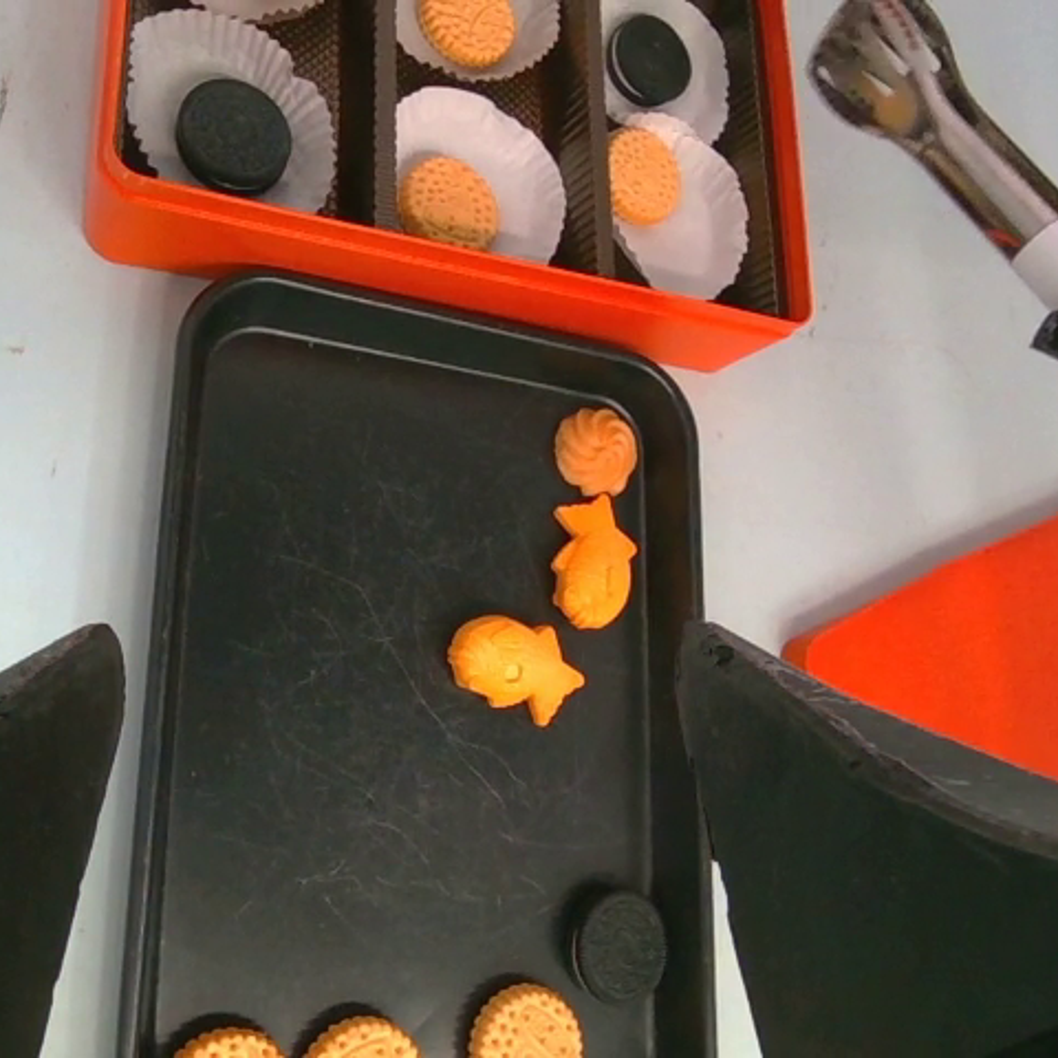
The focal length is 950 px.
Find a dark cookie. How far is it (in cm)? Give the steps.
Location: (230, 122)
Opposite edges: (178, 123), (289, 150)
Size in the image = √((289 - 178)² + (150 - 123)²) = 114 px
True size ≈ 4.4 cm
Distance from the camera = focal length · true size / size in the image = 950 · 4.4 / 114 = 36.7 cm
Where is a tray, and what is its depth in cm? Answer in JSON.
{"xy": [380, 832], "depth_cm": 36.6}
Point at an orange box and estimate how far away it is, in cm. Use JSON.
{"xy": [159, 225], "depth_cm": 33.4}
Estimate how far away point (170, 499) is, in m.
0.33
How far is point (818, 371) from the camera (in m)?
0.52
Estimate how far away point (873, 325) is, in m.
0.54
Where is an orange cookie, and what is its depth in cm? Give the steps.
Location: (646, 175)
Opposite edges: (644, 131), (644, 223)
Size in the image = 223 - 131 = 92 px
True size ≈ 4.7 cm
Distance from the camera = focal length · true size / size in the image = 950 · 4.7 / 92 = 48.5 cm
